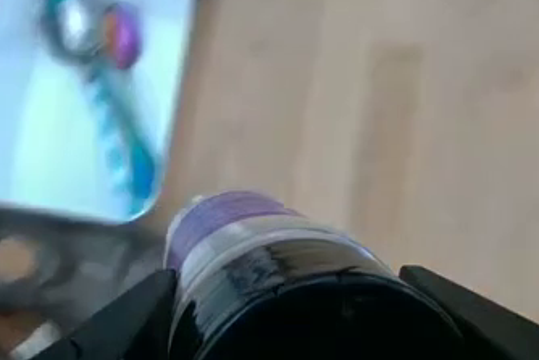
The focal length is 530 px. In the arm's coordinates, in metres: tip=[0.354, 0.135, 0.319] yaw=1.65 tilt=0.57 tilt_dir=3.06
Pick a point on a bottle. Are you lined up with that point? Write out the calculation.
Bottle: pixel (273, 301)
Spot straight below the gripper: (285, 285)
Error right in the image: about -0.009 m
Error up in the image: about -0.003 m
Image right, in the arm's axes = (cos(yaw), sin(yaw)) = (cos(1.65), sin(1.65)) = (-0.079, 0.997)
Image up, in the arm's axes = (-sin(yaw), cos(yaw)) = (-0.997, -0.079)
Move = error right * image right + error up * image up = -0.009 * (-0.079, 0.997) + (-0.003) * (-0.997, -0.079) = (0.004, -0.009) m
Target = tip + move = (0.354, 0.135) + (0.004, -0.009) = (0.358, 0.126) m
Distance to move = sqrt(0.004^2 + (-0.009)^2) = 0.010 m
Lined up (within 0.02 m)? 0.010 < 0.02, so yes
